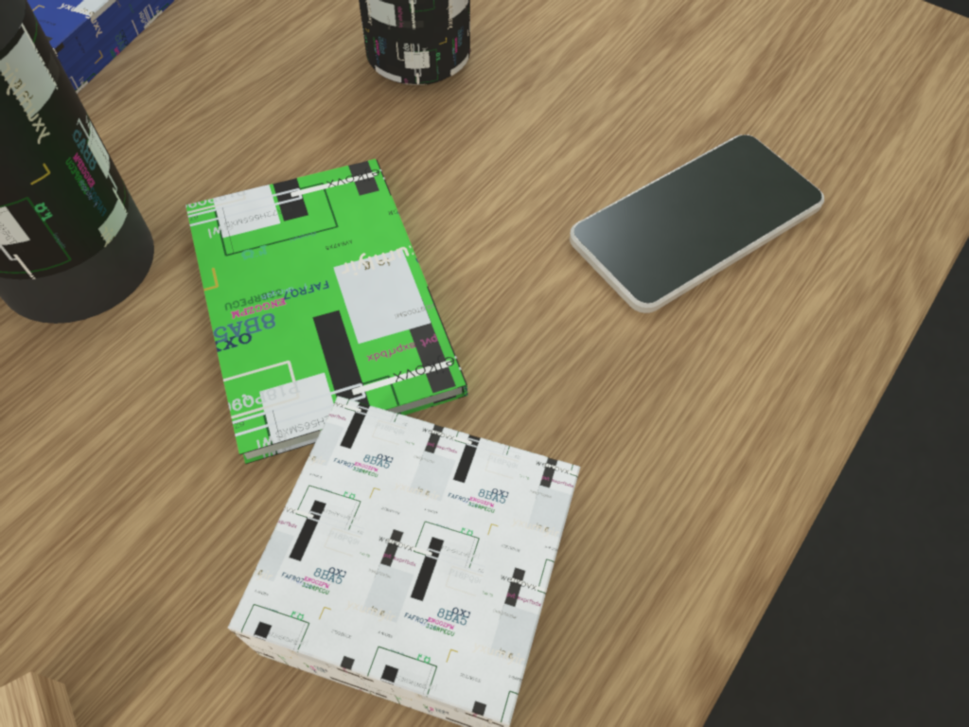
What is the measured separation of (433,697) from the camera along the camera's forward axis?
28.6 centimetres

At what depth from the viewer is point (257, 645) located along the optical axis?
0.31 meters

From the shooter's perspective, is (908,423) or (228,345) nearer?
(228,345)

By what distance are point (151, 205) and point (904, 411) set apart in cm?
104.5

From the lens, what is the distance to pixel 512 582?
308 mm

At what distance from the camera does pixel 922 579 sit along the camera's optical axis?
99.5cm

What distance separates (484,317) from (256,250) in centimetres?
13.6

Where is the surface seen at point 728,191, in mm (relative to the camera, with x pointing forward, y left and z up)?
(479, -149, 105)

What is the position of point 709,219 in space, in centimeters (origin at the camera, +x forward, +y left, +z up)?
(46.7, -13.4, 8.6)

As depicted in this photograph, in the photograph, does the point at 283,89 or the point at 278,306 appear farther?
the point at 283,89

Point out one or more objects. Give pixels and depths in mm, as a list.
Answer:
- box (411, 564): 311 mm
- book (318, 307): 425 mm

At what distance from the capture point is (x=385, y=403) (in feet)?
1.29

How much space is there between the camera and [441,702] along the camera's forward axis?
11.33 inches

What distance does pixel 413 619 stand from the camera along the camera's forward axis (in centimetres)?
30.0

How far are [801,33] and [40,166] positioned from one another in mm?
509

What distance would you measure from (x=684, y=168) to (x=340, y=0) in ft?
0.97

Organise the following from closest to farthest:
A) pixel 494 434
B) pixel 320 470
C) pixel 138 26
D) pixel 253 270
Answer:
pixel 320 470 → pixel 494 434 → pixel 253 270 → pixel 138 26

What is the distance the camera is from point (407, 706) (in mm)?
332
